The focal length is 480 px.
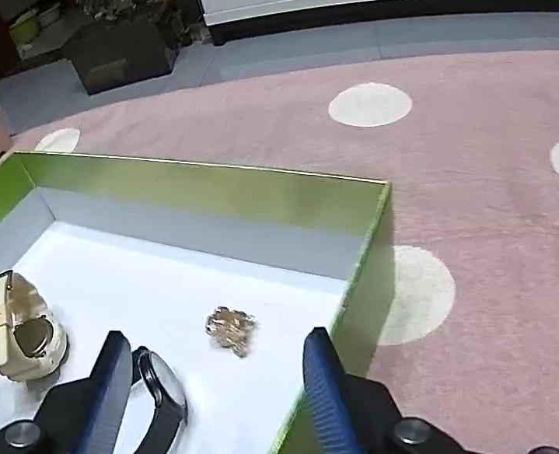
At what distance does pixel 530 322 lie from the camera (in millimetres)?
220

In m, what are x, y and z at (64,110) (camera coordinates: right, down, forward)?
(-0.822, -0.457, 1.683)

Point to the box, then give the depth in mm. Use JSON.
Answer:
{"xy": [197, 175], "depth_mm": 251}

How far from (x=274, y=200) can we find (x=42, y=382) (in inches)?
6.70

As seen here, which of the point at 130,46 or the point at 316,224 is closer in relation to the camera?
the point at 316,224

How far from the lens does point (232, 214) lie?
26.1 centimetres

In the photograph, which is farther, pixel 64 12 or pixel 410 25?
pixel 64 12

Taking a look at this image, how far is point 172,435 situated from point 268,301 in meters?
0.094

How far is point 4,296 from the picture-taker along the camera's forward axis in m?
0.223

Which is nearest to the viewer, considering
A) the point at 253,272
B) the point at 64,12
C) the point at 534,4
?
the point at 253,272

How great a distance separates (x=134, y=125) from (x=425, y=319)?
338mm

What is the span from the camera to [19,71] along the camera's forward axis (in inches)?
90.54

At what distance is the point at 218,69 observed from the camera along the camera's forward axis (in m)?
1.618

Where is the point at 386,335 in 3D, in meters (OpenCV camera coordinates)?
(0.055, 0.054, 0.234)

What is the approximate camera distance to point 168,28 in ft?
5.444

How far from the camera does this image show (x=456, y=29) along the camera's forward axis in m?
1.515

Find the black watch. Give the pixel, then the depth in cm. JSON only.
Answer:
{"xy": [162, 416], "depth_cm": 19.4}

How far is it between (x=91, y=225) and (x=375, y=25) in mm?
1594

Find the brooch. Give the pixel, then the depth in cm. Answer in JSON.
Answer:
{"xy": [232, 330], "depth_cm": 23.6}

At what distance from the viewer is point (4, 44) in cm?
233.6
